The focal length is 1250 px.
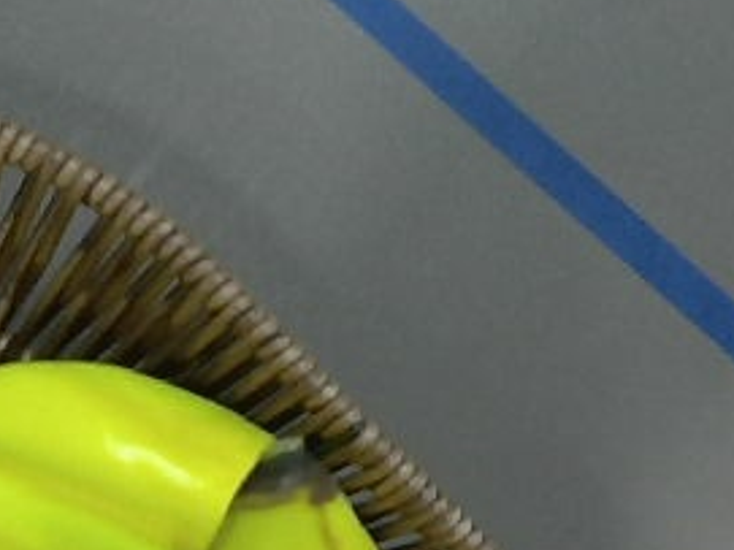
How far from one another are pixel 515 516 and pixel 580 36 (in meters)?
0.107

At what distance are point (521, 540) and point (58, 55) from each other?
14.6 centimetres

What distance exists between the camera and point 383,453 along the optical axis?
0.230 meters

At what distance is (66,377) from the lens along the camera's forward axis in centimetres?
21.5

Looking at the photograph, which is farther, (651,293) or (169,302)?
(651,293)

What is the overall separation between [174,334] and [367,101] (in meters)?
0.073

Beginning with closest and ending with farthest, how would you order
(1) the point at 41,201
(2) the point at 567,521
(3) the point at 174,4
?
(1) the point at 41,201, (3) the point at 174,4, (2) the point at 567,521

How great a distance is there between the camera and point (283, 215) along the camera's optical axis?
26.9 centimetres

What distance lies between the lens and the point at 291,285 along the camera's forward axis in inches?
10.60

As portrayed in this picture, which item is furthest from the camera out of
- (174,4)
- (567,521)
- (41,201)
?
(567,521)

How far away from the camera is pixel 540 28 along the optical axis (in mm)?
282

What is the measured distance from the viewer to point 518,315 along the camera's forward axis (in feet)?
0.926

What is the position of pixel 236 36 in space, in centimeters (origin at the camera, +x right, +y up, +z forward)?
(-2.8, 5.1, 26.6)

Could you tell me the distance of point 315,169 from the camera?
27.0 centimetres

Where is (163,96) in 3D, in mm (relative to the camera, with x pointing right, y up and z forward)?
(-43, 38, 262)

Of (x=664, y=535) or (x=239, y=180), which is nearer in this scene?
(x=239, y=180)

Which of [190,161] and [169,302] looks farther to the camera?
[190,161]

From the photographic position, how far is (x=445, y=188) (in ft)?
0.911

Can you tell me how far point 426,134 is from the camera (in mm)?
276

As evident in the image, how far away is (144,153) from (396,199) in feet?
0.183

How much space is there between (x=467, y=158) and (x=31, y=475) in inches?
4.92

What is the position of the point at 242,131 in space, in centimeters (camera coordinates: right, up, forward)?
(-2.7, 3.1, 26.6)

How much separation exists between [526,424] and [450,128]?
0.067 meters
